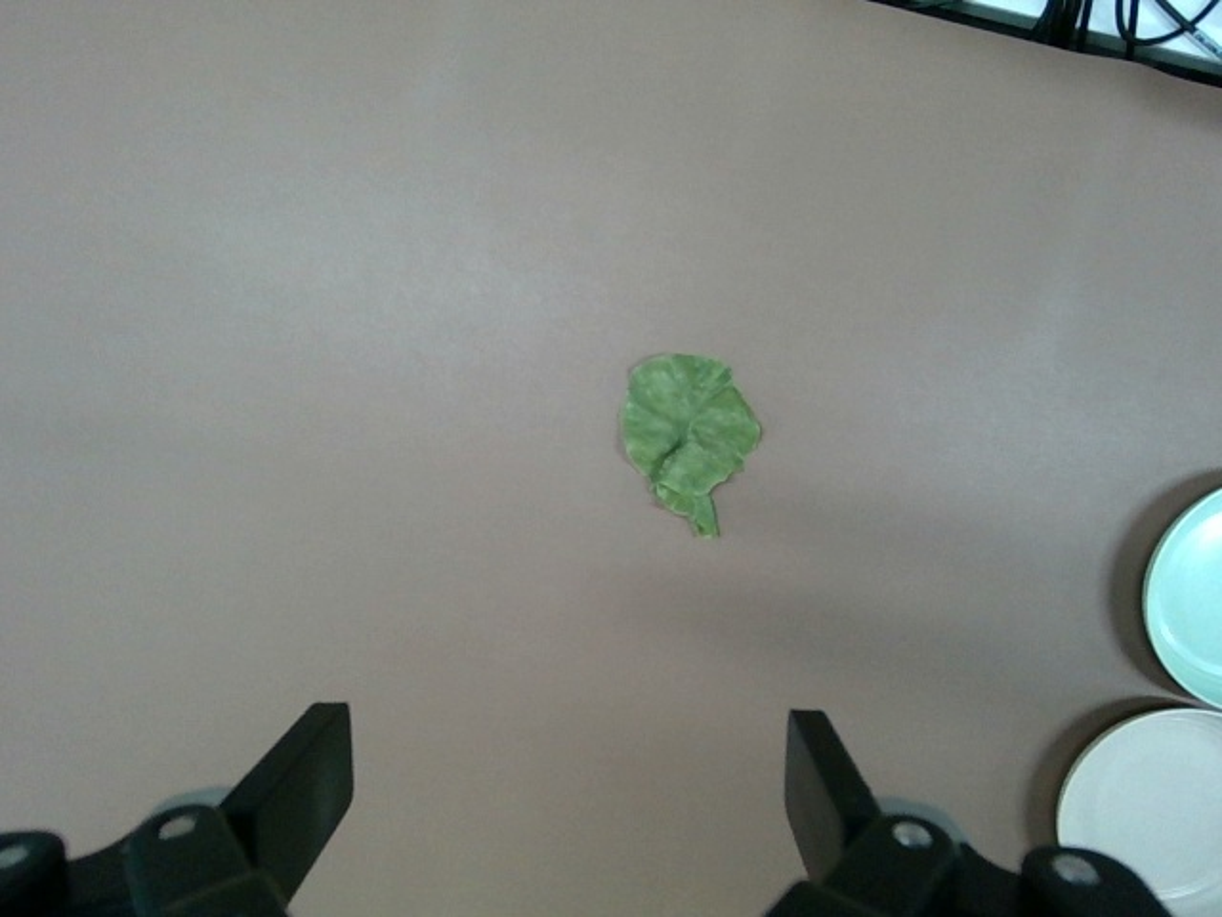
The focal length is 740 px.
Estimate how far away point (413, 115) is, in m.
0.58
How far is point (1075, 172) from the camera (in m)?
0.58
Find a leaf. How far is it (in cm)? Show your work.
Pixel: (690, 428)
Opposite edges: (657, 496), (715, 359)
Apparent size = √((715 - 657)² + (496 - 359)²) = 149 px
Physical size ≈ 12.1 cm
Distance from the camera = focal length × physical size / apparent size = 740 × 12.1 / 149 = 60.1 cm
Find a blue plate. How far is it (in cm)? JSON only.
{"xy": [1186, 564], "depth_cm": 60.2}
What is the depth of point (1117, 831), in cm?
62.1
